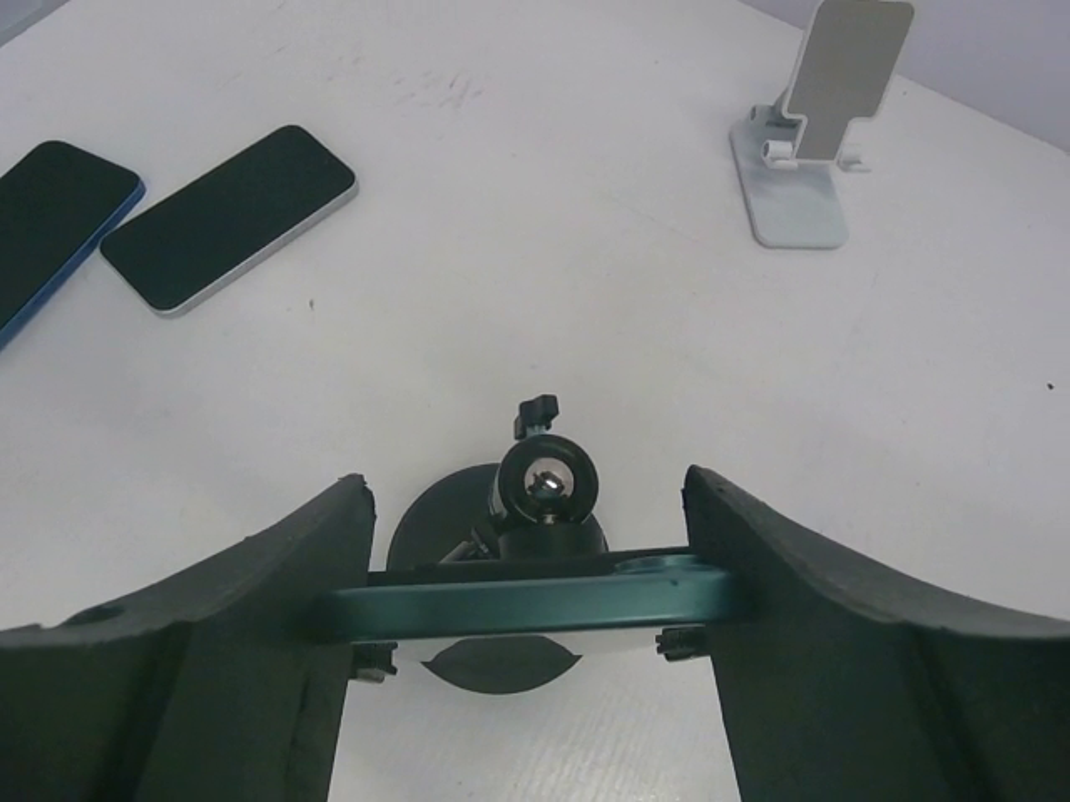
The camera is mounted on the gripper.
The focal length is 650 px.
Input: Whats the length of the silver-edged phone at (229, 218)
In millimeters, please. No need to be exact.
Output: Probably 145 mm.
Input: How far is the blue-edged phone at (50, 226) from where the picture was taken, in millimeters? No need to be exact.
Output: Maybe 372 mm.
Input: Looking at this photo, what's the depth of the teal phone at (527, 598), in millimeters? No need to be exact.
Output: Close to 101 mm.
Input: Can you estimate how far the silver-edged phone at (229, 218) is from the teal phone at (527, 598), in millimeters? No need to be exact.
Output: Just about 369 mm.
